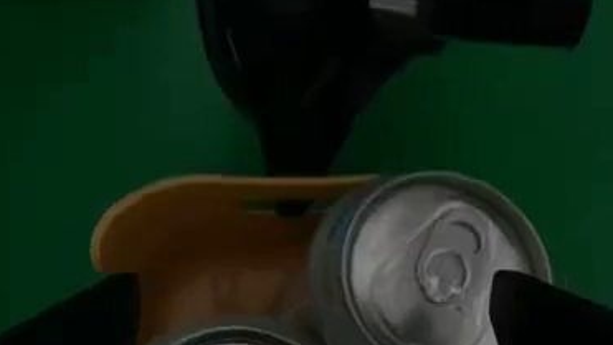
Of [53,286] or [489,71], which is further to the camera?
[489,71]

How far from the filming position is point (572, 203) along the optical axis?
30.6 centimetres

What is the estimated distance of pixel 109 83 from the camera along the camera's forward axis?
286 millimetres

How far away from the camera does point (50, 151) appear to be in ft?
0.872

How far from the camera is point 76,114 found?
27.6 cm

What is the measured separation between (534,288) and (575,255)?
0.728ft

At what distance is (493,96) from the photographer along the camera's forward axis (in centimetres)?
32.4

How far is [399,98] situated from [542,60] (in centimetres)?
9.6

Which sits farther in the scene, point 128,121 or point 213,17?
point 128,121

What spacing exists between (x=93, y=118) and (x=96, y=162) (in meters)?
0.026

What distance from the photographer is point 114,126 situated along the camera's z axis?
0.910 ft

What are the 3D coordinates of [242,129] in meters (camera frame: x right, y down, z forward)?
(-0.035, -0.023, 0.289)

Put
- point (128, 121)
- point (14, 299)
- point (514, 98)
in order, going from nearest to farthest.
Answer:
point (14, 299)
point (128, 121)
point (514, 98)

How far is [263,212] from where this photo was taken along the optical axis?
0.207 meters

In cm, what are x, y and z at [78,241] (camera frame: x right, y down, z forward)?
(-11.2, 3.4, 25.1)

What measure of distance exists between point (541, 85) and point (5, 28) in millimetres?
310

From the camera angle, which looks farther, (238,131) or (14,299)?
(238,131)

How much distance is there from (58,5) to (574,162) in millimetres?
305

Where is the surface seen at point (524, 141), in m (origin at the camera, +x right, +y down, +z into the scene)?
(0.121, -0.017, 0.316)

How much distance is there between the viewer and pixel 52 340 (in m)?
0.069

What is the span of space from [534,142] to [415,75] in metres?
0.076

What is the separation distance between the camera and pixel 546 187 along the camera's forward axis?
1.006 ft

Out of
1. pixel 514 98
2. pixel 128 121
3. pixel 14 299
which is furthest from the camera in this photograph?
pixel 514 98
